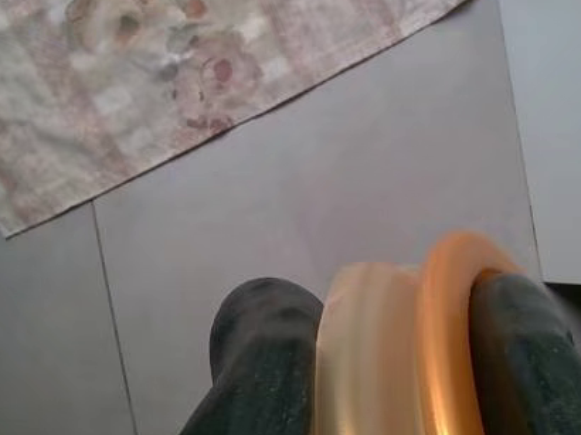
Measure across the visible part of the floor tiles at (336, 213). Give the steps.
Real span ≈ 50.5 cm
Opposite edges: (115, 312), (516, 133)
Span in pixels = √((516 − 115)² + (312 − 133)²) = 439 px
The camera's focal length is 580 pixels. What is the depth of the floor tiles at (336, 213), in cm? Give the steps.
Depth = focal length × real span ÷ span in pixels = 580 × 50.5 ÷ 439 = 66.7 cm
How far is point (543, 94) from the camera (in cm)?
60.0
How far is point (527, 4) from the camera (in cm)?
59.9
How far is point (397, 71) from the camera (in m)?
0.654
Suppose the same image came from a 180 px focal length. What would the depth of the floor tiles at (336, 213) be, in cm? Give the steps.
Depth = focal length × real span ÷ span in pixels = 180 × 50.5 ÷ 439 = 20.7 cm
